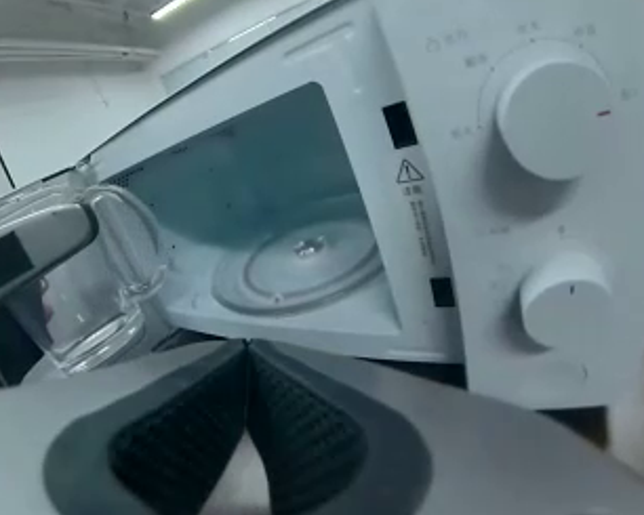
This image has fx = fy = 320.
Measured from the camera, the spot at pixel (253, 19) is 408 centimetres away.
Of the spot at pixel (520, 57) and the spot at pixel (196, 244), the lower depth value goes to the spot at pixel (520, 57).
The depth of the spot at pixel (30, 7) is 199 centimetres.
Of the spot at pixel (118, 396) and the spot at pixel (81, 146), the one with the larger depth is the spot at pixel (81, 146).
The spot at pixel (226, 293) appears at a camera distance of 35 centimetres.
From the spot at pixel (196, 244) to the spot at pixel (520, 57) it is 42 centimetres.
